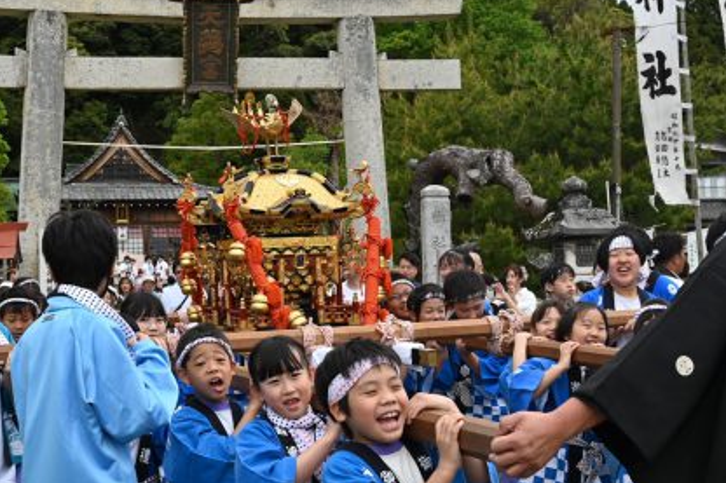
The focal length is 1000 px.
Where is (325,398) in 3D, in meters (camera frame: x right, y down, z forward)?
(-0.12, 0.49, 3.14)

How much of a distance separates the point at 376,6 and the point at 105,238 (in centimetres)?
1579

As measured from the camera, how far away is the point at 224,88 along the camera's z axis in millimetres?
18272

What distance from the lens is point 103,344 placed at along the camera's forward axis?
10.8 ft

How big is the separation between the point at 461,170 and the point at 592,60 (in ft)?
25.8

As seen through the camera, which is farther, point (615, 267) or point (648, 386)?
point (615, 267)

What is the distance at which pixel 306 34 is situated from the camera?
40129 millimetres

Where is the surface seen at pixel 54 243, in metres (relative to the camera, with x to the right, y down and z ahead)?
(-1.05, 0.01, 3.45)

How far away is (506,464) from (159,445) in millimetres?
2984

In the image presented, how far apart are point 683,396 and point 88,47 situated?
43482mm

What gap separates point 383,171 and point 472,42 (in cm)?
1252

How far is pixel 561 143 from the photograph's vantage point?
21866 millimetres

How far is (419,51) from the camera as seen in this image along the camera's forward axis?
36.2m

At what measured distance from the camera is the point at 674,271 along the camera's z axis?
6.91 metres

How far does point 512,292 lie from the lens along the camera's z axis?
9511 mm

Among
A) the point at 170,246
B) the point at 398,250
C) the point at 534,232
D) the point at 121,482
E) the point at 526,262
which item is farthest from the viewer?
the point at 170,246

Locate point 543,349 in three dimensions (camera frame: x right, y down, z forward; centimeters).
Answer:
(81, 49, 448)

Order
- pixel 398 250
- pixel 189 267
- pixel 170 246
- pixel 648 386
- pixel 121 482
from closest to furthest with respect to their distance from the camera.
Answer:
pixel 648 386 → pixel 121 482 → pixel 189 267 → pixel 398 250 → pixel 170 246

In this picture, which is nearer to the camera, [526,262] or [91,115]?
[526,262]

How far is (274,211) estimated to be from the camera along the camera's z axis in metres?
7.70

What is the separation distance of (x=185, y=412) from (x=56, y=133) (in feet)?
47.1

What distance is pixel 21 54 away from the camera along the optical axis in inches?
694

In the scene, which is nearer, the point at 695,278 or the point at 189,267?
the point at 695,278
